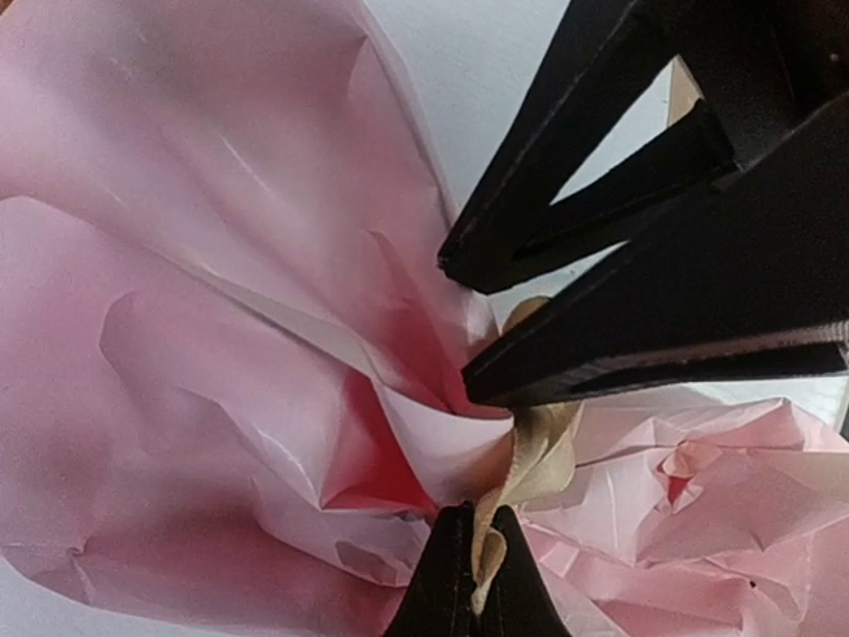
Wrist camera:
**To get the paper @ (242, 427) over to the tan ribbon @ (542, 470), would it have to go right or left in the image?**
right

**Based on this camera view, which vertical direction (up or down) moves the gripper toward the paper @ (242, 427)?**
up

